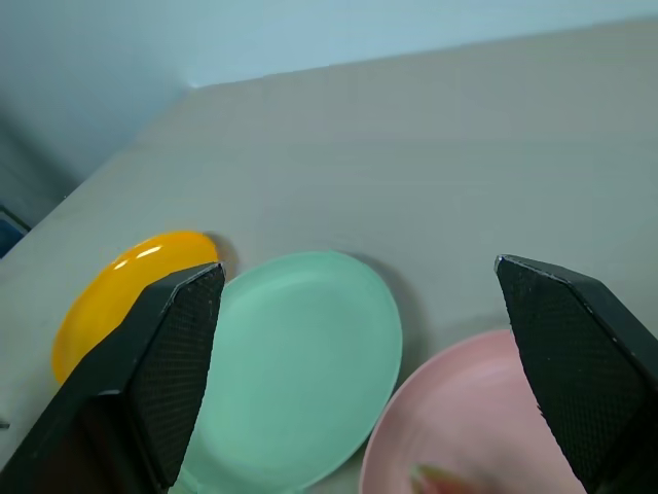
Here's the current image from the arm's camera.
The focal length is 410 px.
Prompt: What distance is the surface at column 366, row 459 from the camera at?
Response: roughly 211 mm

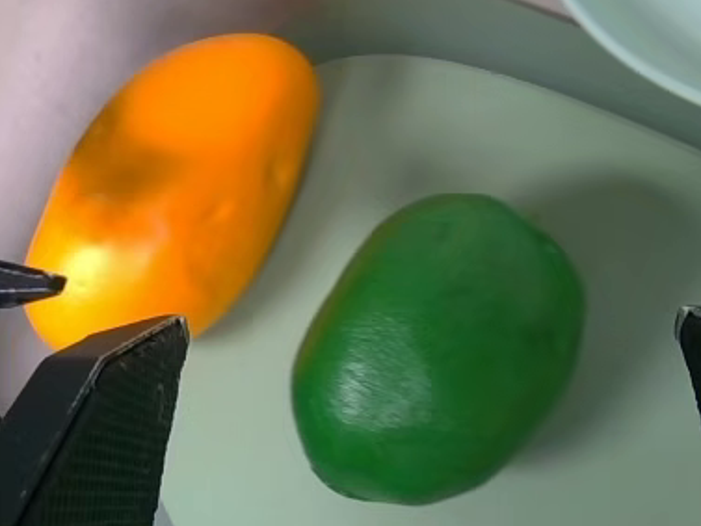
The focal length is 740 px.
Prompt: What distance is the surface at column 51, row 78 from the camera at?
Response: roughly 327 mm

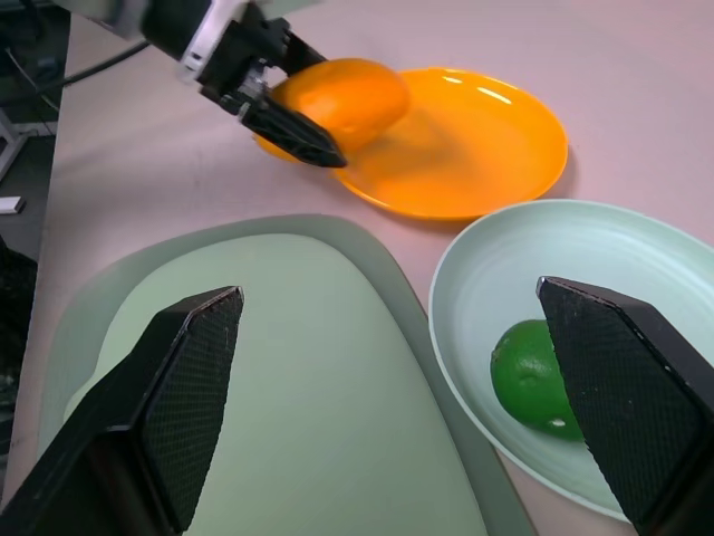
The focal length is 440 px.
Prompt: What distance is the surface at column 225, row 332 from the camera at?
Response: roughly 91 mm

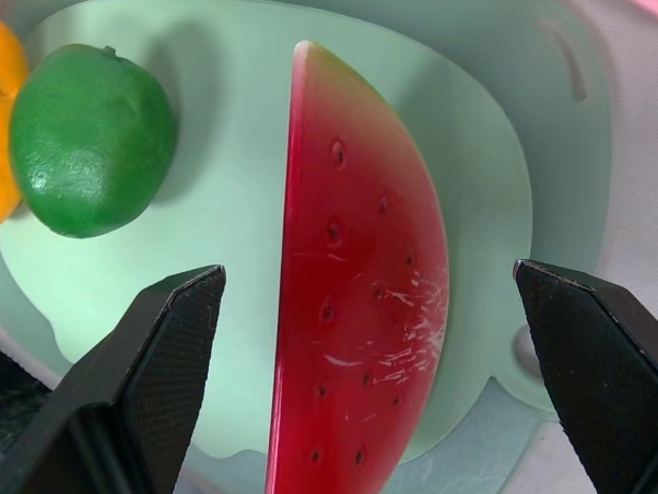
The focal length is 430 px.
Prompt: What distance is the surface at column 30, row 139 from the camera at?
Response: roughly 143 mm

